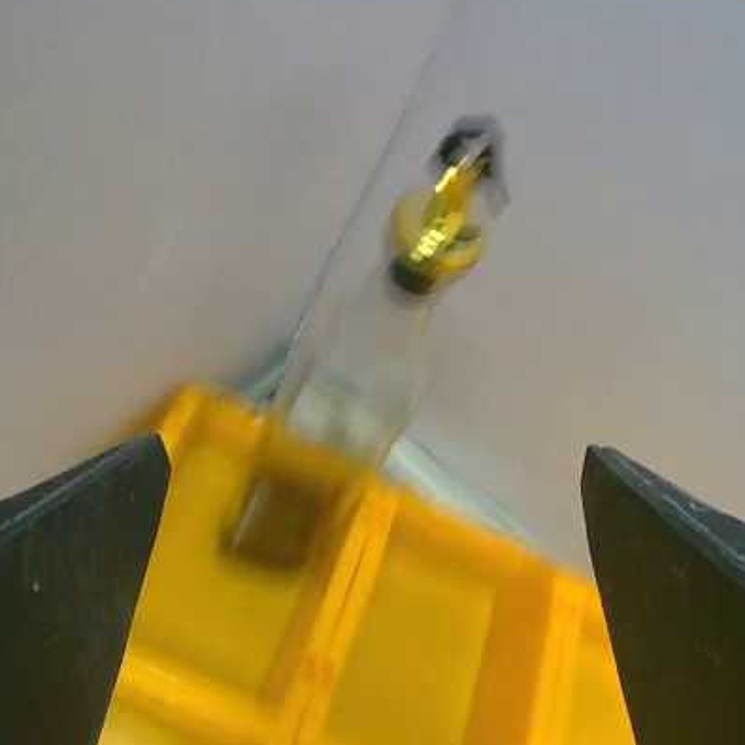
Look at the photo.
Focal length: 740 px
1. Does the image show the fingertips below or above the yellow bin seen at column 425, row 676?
above
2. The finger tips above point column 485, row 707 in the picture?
yes
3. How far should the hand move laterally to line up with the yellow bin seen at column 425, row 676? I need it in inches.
0.7 in right
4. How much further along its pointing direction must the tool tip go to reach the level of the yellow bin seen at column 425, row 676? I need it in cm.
roughly 5.8 cm
